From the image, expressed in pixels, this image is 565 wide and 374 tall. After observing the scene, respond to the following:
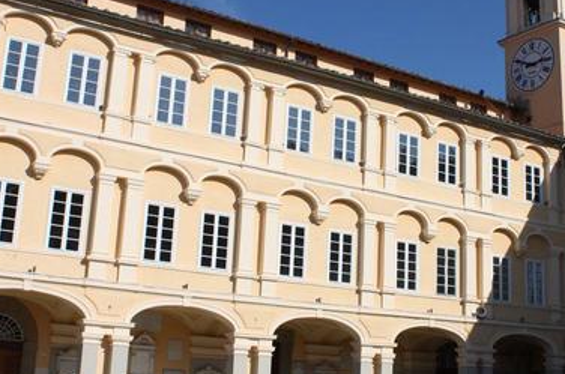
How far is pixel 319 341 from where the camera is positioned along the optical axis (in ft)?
106

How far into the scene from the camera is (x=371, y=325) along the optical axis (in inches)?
1165

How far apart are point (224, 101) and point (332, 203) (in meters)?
4.83

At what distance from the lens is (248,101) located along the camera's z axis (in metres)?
28.6

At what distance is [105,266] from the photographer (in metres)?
25.2

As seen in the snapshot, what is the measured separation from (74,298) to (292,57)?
11785mm

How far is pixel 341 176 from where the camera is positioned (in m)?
30.0

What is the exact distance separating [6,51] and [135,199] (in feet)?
17.2

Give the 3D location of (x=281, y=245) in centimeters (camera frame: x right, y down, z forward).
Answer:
(-2, 180, 2838)

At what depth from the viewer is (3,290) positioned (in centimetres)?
2400

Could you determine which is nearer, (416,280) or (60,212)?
(60,212)

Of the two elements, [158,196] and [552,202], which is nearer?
[158,196]

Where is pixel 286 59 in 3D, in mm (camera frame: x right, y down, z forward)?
(122, -4029, 28961)

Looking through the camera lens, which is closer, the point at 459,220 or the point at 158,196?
the point at 158,196

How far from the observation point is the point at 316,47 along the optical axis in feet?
106

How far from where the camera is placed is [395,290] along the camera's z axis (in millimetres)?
30378

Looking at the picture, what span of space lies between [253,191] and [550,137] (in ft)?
45.7

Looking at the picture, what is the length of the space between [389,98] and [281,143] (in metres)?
4.87

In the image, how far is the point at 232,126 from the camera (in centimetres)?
2833

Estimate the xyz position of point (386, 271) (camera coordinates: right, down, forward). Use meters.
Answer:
(3.46, 2.78, 30.28)

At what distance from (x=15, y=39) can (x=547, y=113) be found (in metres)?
22.4
